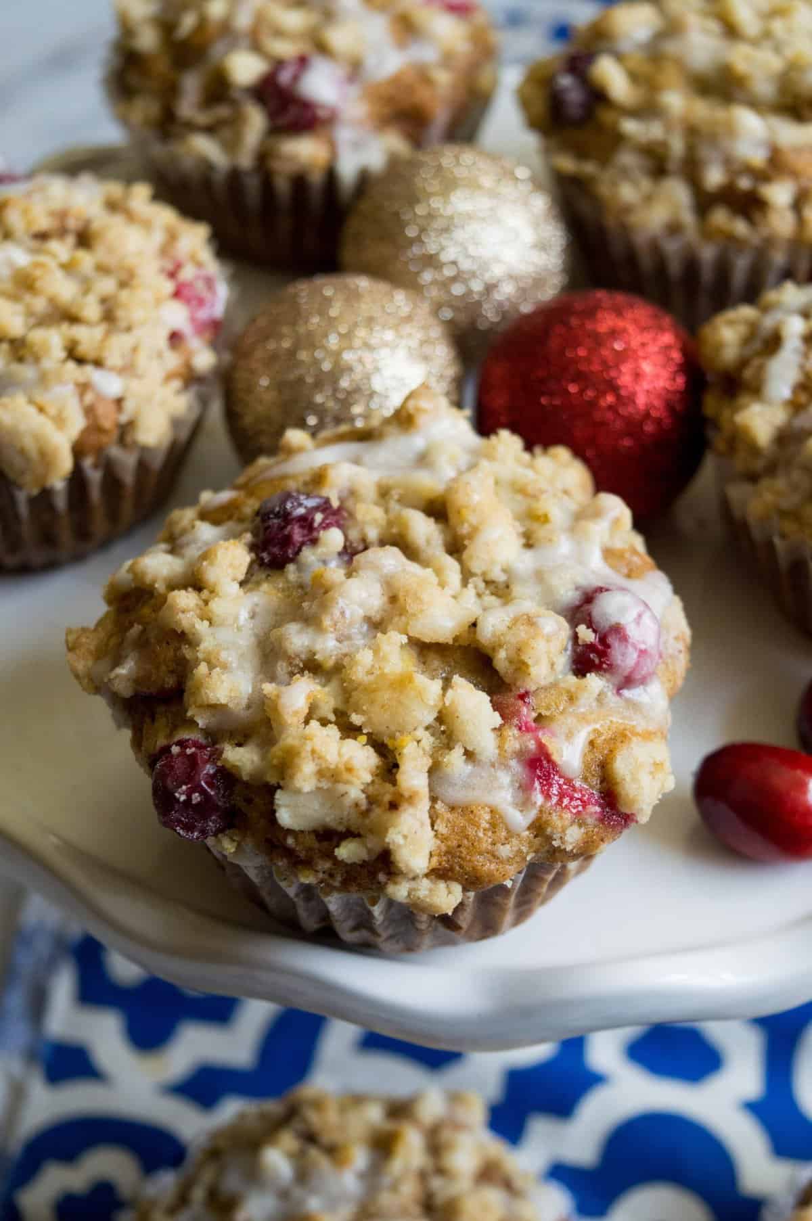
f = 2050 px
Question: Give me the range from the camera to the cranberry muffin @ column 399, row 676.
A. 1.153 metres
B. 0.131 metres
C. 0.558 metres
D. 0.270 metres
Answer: D.

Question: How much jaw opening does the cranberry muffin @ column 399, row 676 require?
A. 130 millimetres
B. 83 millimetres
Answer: B.

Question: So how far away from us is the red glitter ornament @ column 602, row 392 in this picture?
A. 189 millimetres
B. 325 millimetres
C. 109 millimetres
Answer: B.

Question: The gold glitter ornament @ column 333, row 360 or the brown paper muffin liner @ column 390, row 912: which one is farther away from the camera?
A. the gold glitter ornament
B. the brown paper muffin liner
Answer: A.

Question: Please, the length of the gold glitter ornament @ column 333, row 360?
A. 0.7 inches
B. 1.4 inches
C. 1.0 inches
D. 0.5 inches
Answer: B.

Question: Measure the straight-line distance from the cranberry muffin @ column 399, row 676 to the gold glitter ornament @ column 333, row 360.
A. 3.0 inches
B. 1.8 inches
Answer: A.

